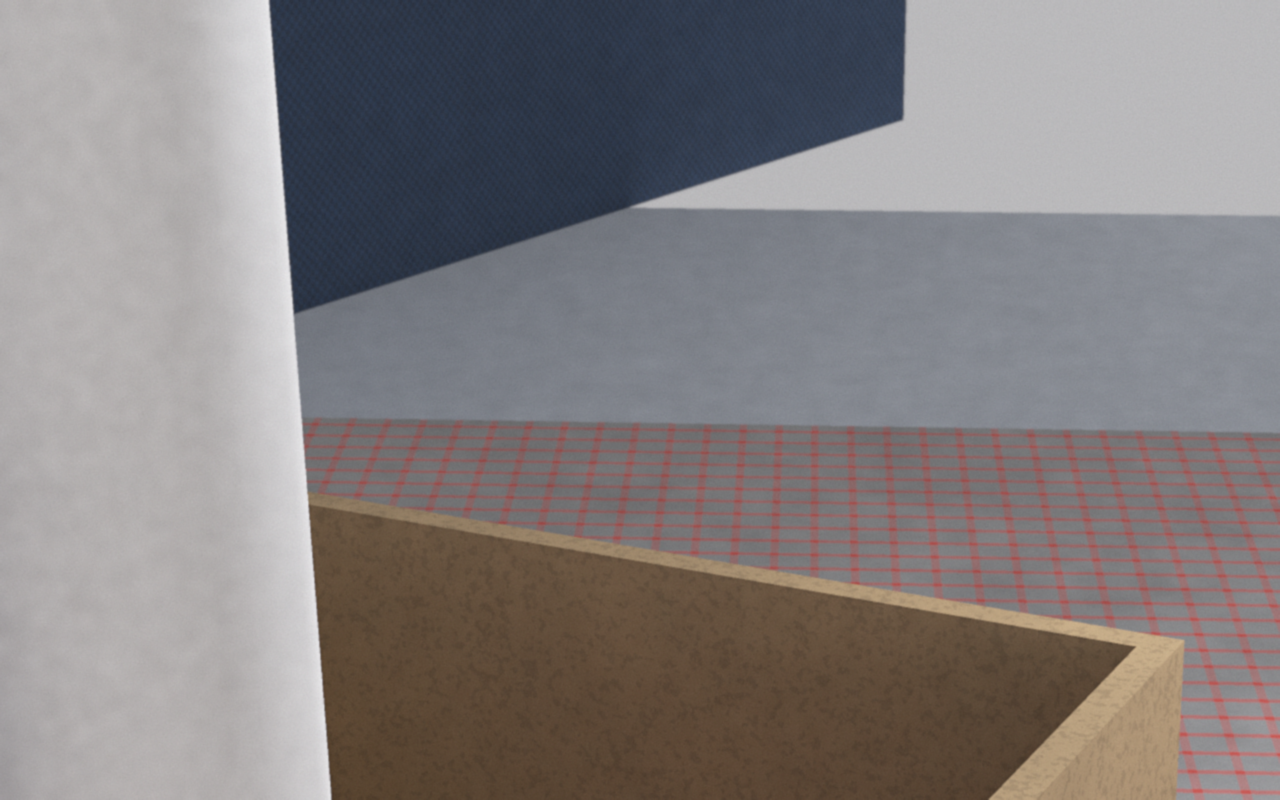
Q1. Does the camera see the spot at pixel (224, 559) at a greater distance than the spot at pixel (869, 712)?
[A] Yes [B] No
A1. [B] No

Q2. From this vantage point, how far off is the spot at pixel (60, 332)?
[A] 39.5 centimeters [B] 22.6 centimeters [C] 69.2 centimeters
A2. [C] 69.2 centimeters

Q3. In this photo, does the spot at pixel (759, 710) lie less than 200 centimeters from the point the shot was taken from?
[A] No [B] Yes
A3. [B] Yes

